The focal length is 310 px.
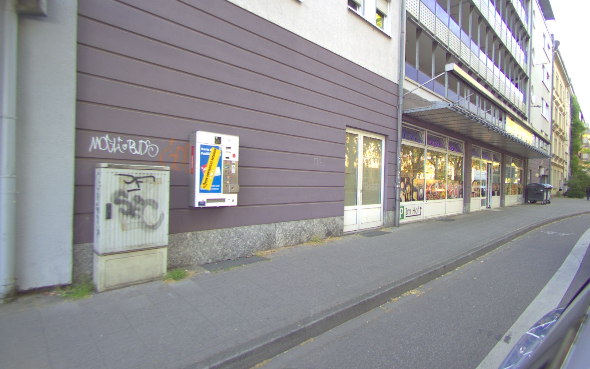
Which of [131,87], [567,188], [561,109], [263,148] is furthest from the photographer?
[567,188]

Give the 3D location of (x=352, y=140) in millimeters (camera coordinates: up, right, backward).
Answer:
(941, 1484, -7406)

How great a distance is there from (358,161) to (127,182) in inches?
213

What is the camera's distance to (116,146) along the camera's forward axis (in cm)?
373

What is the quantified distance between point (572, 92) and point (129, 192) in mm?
56312

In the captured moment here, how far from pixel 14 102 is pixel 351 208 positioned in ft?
20.3

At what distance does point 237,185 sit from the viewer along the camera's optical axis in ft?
15.1

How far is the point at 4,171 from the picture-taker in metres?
3.01

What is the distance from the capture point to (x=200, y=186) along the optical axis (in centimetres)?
423

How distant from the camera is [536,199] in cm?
2187

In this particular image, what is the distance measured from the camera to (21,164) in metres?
3.14

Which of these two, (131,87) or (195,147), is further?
(195,147)

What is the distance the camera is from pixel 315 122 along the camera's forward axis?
6.26m

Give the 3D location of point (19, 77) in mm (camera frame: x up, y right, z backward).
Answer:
(1012, -2769, -3110)

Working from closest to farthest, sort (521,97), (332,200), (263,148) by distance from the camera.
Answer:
(263,148), (332,200), (521,97)

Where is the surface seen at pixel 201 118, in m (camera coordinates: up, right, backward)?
(0.89, -1.33, -4.53)

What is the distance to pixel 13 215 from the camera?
3022mm

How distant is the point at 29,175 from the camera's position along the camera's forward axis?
317cm

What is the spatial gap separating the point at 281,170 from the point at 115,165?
281 centimetres

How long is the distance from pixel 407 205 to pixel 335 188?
3713 millimetres

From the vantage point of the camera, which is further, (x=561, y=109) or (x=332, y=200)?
(x=561, y=109)

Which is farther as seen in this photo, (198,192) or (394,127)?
(394,127)

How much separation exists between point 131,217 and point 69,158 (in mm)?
893
